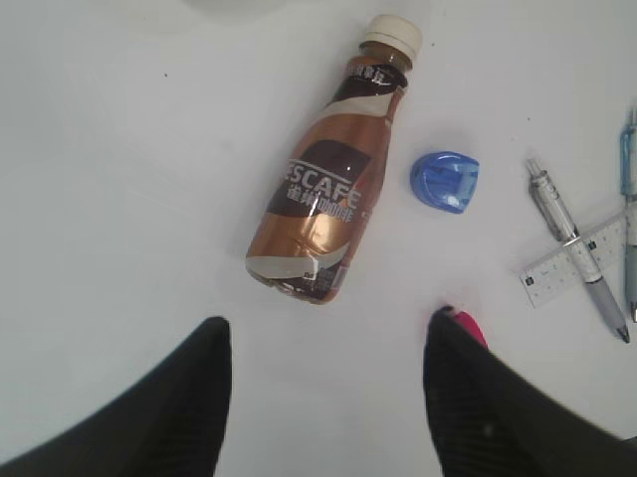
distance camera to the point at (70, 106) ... 11 inches
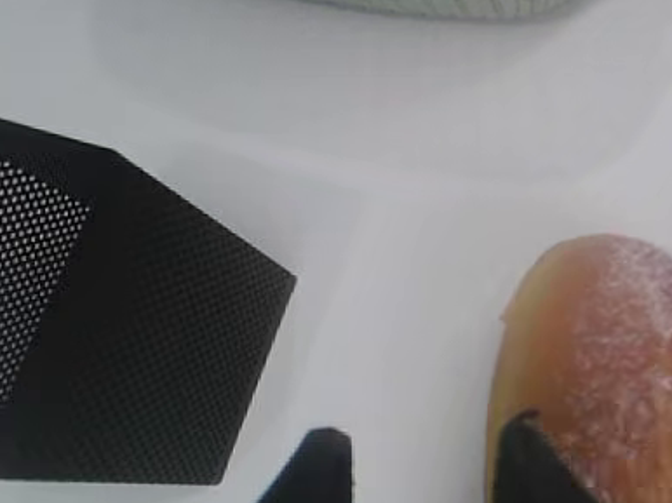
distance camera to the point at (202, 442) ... 10 inches
